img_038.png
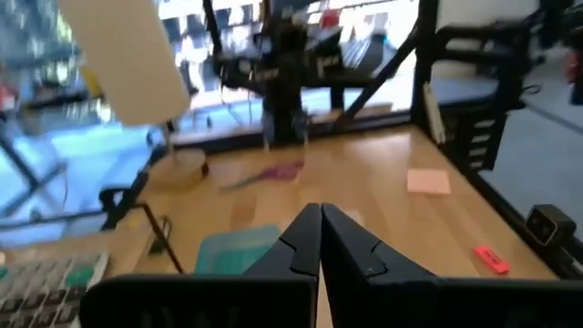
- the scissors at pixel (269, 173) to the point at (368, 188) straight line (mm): 234
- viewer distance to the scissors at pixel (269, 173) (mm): 698
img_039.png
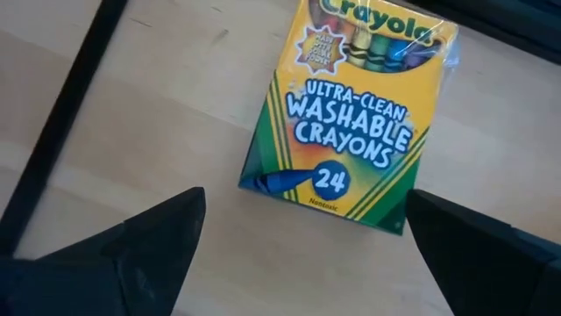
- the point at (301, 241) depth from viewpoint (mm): 143
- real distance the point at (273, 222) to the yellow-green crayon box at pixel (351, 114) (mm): 65
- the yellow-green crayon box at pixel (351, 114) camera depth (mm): 119
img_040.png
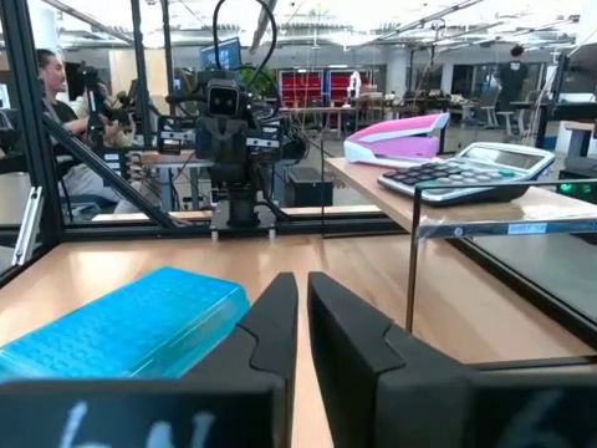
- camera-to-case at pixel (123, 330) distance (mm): 344
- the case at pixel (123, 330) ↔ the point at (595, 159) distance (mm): 3756
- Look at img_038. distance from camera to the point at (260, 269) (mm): 61
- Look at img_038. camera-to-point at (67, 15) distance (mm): 530
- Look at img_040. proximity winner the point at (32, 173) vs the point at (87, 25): point at (32, 173)
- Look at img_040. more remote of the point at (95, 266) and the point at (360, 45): point at (360, 45)
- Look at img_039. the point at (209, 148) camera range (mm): 145
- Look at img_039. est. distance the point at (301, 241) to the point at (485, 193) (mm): 103
